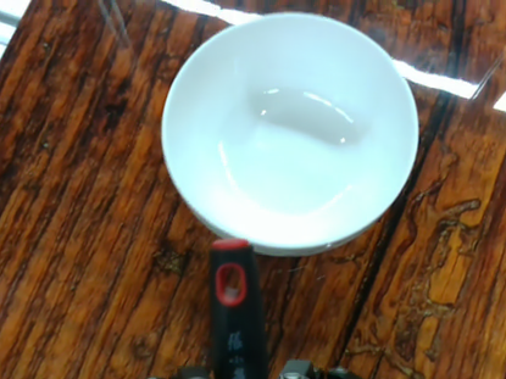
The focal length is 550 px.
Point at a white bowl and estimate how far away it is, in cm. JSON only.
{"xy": [289, 123], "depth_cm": 39.7}
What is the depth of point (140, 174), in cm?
40.4
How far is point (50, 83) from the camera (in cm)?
42.5
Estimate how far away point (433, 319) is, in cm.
37.0
